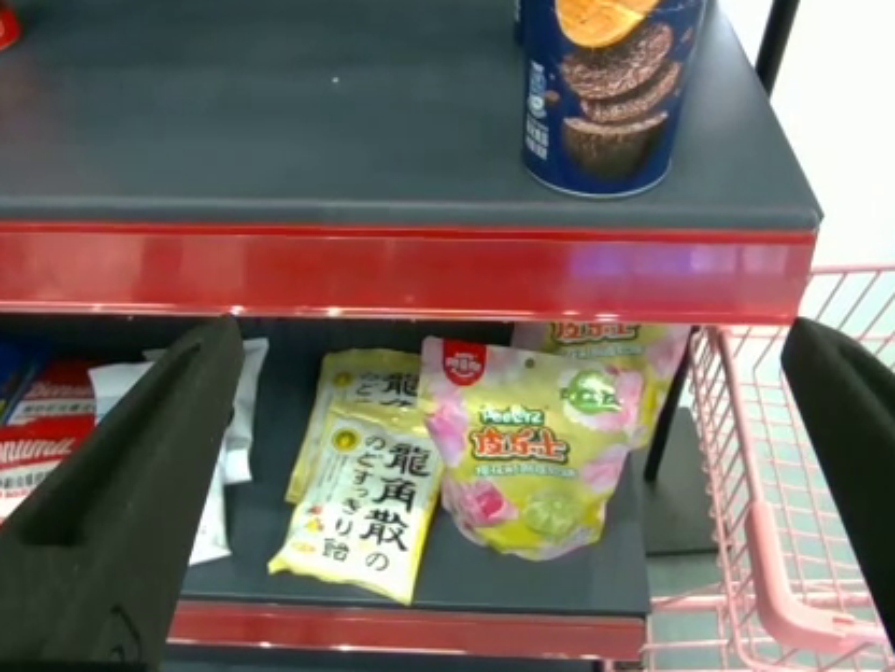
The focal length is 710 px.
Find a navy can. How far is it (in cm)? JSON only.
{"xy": [609, 31], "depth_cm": 24.5}
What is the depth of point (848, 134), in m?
2.153
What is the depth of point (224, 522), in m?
0.661
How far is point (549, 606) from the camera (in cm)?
60.1
